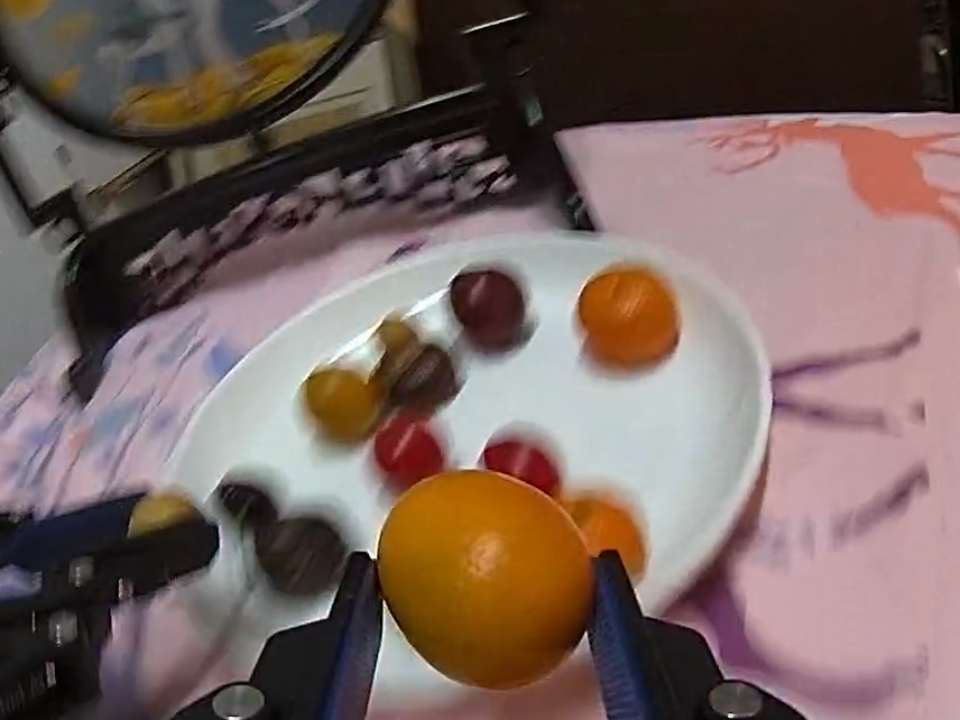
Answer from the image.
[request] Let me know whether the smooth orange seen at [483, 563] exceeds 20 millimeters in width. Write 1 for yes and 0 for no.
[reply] 1
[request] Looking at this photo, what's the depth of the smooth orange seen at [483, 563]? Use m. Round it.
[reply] I'd estimate 0.11 meters.
